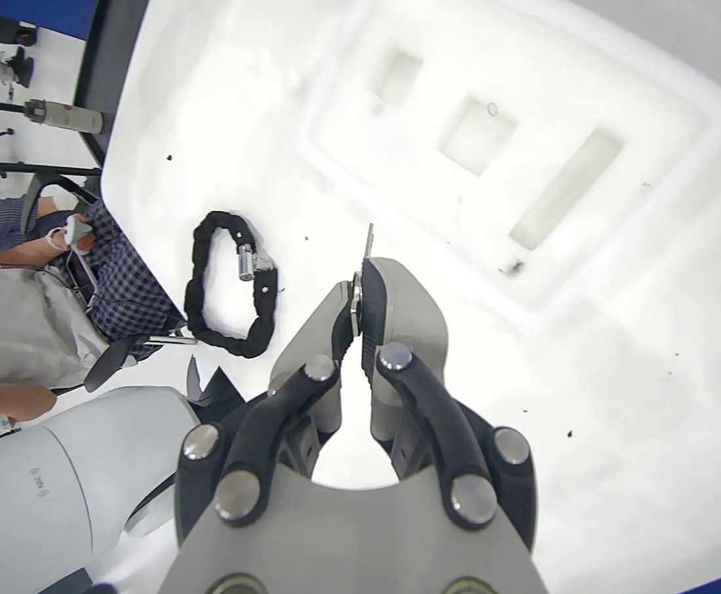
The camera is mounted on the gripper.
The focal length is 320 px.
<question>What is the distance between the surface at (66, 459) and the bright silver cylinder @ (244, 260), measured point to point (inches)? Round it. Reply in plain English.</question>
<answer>The straight-line distance between the surface at (66, 459) and the bright silver cylinder @ (244, 260) is 14 in.</answer>
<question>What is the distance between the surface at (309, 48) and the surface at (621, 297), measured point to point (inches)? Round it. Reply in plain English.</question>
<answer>The straight-line distance between the surface at (309, 48) and the surface at (621, 297) is 16 in.</answer>
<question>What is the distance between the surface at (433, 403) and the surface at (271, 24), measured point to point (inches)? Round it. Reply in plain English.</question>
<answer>The straight-line distance between the surface at (433, 403) and the surface at (271, 24) is 18 in.</answer>
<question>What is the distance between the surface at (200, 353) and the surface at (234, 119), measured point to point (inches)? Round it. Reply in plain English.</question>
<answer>The straight-line distance between the surface at (200, 353) and the surface at (234, 119) is 33 in.</answer>
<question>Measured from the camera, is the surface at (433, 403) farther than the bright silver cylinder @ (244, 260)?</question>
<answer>Nope.</answer>
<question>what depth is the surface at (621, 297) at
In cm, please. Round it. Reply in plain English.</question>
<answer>From the lens, the surface at (621, 297) is about 25 cm away.</answer>
